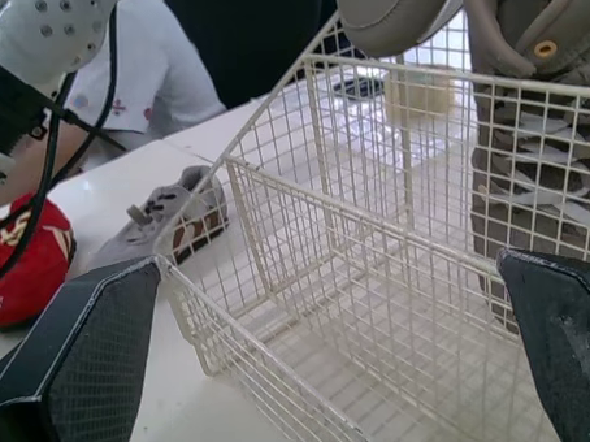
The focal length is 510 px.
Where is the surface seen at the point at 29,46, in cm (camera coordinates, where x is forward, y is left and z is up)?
(25.5, 13.2, 8.6)

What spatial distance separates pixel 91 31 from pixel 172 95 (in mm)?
685

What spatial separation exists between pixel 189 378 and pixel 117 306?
29.5cm

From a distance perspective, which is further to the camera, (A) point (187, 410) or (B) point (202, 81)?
(B) point (202, 81)

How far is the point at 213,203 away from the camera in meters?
0.498

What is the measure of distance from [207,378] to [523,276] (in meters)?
0.295

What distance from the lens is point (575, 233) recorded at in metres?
0.235

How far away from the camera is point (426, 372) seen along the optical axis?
326 mm

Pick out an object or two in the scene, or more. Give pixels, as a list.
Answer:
- small grey shoe (160,213)

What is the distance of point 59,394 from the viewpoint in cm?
6.0

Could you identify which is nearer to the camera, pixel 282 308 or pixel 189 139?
pixel 282 308

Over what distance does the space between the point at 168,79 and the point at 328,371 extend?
0.723 m

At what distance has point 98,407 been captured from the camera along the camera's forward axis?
0.070 metres

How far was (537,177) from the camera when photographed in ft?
0.759

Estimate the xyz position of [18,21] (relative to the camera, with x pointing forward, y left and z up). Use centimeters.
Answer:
(24.9, 13.4, 9.6)

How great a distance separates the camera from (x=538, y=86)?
0.202 m

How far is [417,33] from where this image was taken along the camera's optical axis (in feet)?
0.838

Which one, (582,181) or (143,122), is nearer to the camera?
(582,181)
